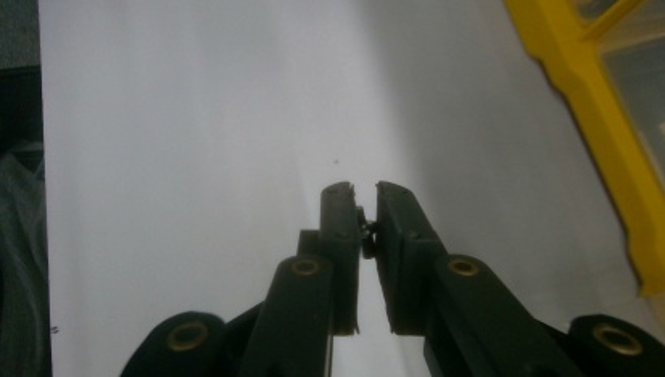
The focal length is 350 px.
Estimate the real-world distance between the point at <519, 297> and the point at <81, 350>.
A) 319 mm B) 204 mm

B) 204 mm

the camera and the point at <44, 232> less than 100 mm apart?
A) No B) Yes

A) No

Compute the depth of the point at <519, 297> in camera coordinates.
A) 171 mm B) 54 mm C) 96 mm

A) 171 mm

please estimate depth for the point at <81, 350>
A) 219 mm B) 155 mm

B) 155 mm

